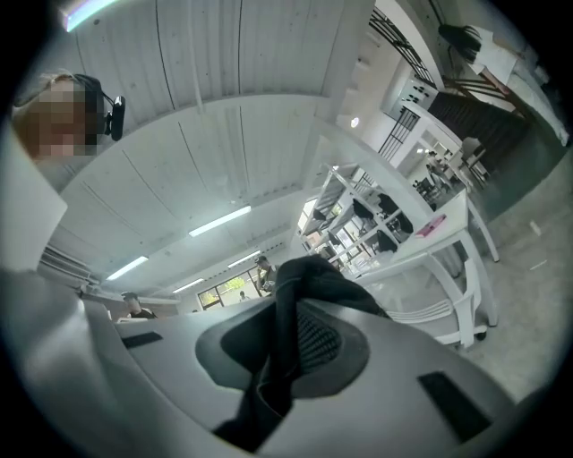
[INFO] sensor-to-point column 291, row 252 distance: 5.9 meters
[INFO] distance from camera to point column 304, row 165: 2.6 meters
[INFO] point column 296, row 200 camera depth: 3.7 meters
